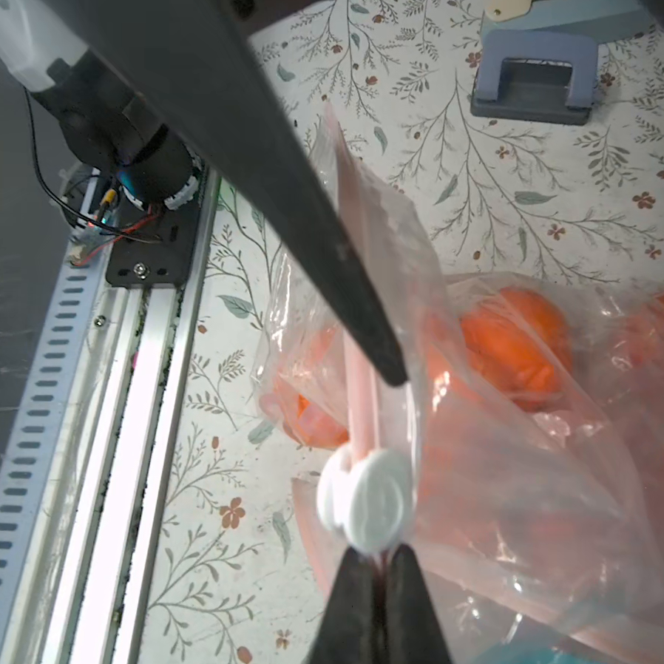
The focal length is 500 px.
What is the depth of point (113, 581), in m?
0.340
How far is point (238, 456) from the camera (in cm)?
36.6
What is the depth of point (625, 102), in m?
0.459
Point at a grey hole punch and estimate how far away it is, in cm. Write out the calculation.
Position in the image: (526, 89)
Edges: (478, 70), (595, 81)
Span in the image = √((595 - 478)² + (81 - 70)²) = 118 px
Physical span ≈ 10.1 cm
Distance = focal length · physical span / span in the image = 500 · 10.1 / 118 = 42.8 cm
